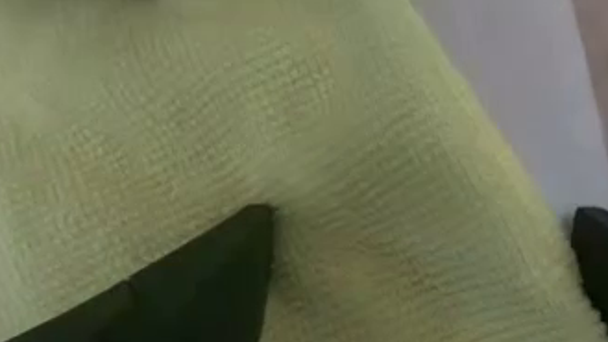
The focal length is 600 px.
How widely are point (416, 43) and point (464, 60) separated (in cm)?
1.6

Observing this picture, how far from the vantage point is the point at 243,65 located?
3.99 inches

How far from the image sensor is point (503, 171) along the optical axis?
9.2 cm

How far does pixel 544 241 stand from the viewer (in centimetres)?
9.0

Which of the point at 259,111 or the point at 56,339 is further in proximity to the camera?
the point at 259,111

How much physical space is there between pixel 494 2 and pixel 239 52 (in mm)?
48

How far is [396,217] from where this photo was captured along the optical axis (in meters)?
0.095

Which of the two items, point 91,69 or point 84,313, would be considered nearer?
point 84,313

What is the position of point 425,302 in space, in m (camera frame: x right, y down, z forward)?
(0.019, 0.020, 0.093)

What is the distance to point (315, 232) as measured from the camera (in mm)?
98

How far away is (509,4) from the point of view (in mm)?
106

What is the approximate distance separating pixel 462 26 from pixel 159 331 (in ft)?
0.244

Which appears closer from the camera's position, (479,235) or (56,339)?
(56,339)

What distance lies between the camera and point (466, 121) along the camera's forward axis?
9.2 cm

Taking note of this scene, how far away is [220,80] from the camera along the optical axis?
10.2 cm

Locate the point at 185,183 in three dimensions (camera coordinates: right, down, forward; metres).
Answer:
(-0.019, 0.002, 0.103)

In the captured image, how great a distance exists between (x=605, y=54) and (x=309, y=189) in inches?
2.29

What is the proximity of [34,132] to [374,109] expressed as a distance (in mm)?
59

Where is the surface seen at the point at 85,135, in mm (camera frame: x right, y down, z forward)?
(-37, -6, 107)

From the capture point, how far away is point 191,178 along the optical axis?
0.336 ft

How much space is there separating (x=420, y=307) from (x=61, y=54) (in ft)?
0.249
